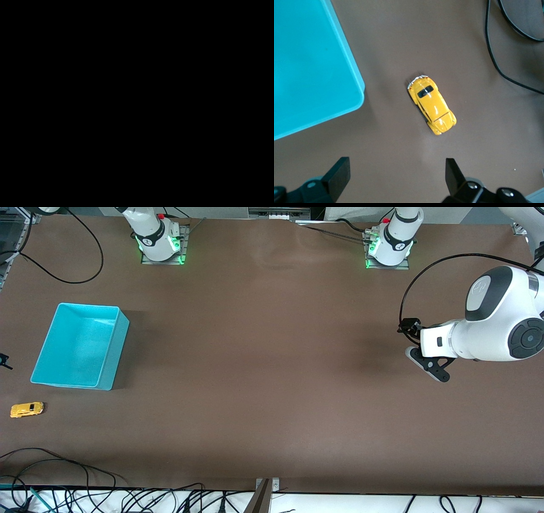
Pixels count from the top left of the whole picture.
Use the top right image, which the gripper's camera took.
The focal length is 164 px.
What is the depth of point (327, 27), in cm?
24.6
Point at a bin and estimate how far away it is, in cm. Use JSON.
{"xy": [337, 84], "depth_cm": 26.3}
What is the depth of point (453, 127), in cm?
30.9
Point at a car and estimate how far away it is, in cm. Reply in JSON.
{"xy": [432, 104], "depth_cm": 25.9}
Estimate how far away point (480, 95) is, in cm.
30.5
